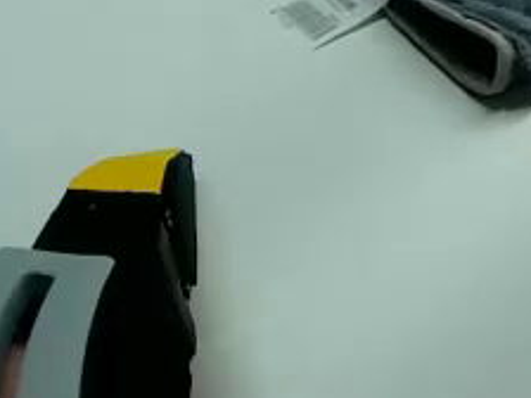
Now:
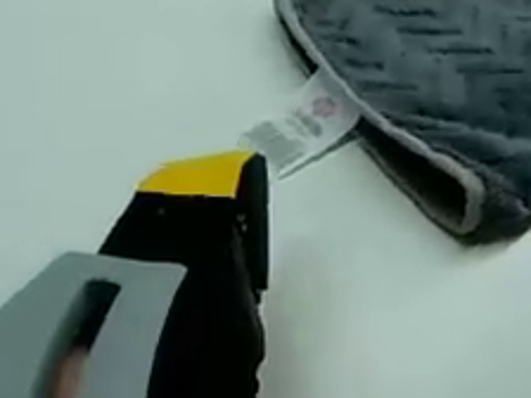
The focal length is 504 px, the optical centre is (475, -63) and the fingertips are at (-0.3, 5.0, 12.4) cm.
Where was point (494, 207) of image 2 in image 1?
[522, 69]
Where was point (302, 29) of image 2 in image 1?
out of view
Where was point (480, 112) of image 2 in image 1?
out of view
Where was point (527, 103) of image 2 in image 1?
out of view
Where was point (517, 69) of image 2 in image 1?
out of view
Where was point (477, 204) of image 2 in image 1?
[507, 64]
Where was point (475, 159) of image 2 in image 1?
[503, 27]
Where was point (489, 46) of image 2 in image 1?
out of view
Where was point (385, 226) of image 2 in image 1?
[418, 89]
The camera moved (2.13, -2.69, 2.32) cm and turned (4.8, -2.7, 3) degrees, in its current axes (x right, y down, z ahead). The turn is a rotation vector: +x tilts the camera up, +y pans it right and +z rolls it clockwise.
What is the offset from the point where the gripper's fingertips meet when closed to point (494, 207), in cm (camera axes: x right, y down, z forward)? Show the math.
Same point in image 1: (522, 69)
Lens distortion: too large to triangulate
Estimated depth ≈ 14.7 cm
Right of the camera ≈ 0.6 cm
Down from the camera ≈ 8.8 cm
From the fingertips = (right, down, depth) - fingertips = (0.6, 8.8, 14.7) - (-0.3, 5.0, 12.4) = (0.9, 3.8, 2.3) cm
Is that point where the fingertips would close? no
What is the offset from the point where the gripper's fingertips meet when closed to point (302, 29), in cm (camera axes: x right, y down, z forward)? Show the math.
Same point in image 1: out of view, so can't triangulate
Estimated depth ≈ 21.1 cm
Right of the camera ≈ -7.7 cm
Down from the camera ≈ 4.1 cm
From the fingertips = (right, down, depth) - fingertips = (-7.7, 4.1, 21.1) - (-0.3, 5.0, 12.4) = (-7.4, -0.9, 8.7) cm
Is that point where the fingertips would close? no
